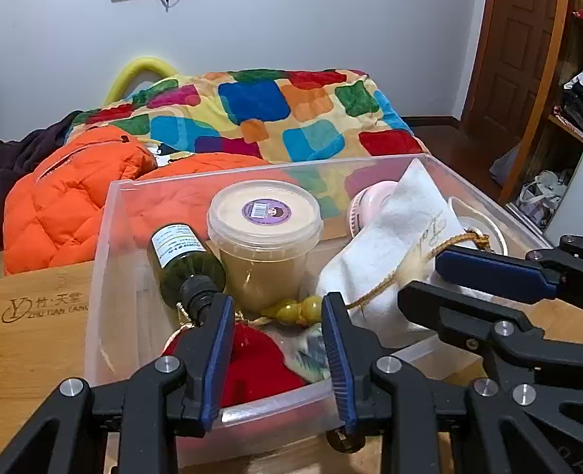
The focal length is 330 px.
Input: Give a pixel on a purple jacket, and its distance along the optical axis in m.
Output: No purple jacket in this image
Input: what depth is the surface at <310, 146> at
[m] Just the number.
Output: 0.698
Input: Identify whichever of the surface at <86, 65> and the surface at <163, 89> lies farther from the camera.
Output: surface at <86, 65>
